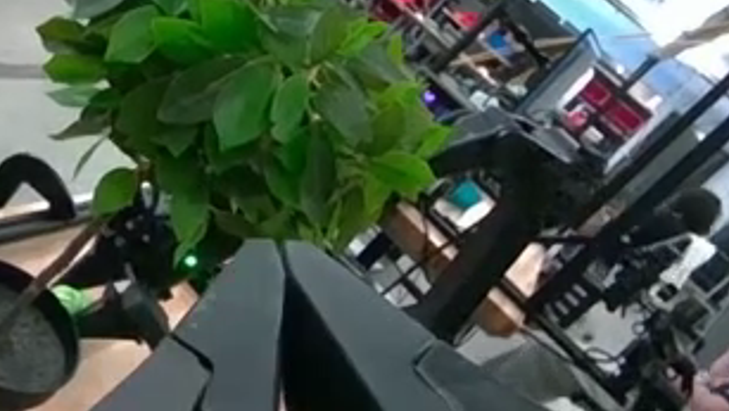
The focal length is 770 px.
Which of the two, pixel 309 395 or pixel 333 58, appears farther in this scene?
pixel 333 58

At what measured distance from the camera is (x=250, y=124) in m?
0.354

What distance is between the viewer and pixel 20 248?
0.736 metres

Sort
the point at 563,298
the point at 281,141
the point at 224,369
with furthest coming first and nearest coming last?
the point at 563,298 → the point at 281,141 → the point at 224,369

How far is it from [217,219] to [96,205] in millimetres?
65

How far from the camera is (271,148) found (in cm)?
37.2

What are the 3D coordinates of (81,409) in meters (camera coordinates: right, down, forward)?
(-0.244, 0.178, 0.647)

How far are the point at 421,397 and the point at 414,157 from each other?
344 mm

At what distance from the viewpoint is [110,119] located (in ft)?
1.212

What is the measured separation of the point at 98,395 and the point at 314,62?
441mm

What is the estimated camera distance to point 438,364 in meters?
0.073

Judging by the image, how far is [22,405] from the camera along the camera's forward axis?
19.43 inches

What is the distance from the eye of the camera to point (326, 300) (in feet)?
0.282

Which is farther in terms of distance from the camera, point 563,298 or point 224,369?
point 563,298

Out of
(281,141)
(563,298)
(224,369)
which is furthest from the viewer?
(563,298)

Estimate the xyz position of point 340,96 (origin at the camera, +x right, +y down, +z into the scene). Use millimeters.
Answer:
(-13, -54, 380)

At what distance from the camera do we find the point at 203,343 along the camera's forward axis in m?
0.073

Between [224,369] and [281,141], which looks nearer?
[224,369]

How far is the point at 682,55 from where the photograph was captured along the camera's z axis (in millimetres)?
4960

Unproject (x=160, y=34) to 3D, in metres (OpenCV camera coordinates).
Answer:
(-0.097, -0.081, 0.350)

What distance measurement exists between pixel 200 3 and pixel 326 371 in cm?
29.8

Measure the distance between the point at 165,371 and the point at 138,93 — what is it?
0.308 m
